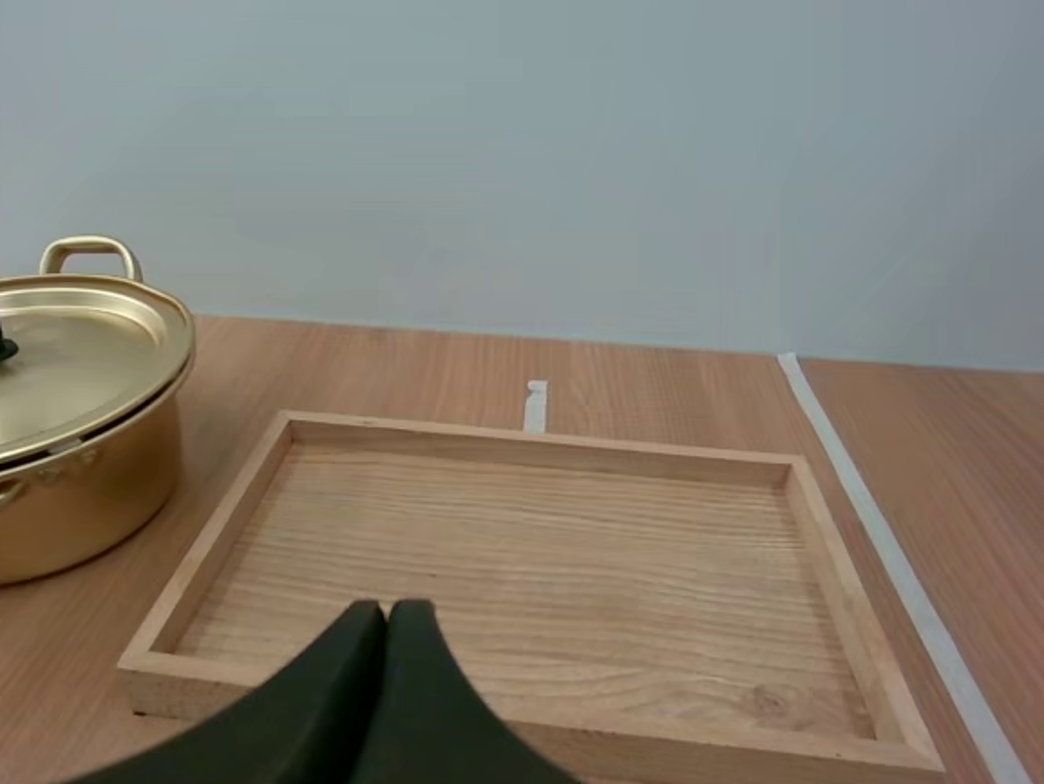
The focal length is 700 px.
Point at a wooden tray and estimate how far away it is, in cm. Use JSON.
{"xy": [518, 564], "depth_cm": 29.3}
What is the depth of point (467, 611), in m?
0.272
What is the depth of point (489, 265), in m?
0.454
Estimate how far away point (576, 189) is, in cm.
41.9
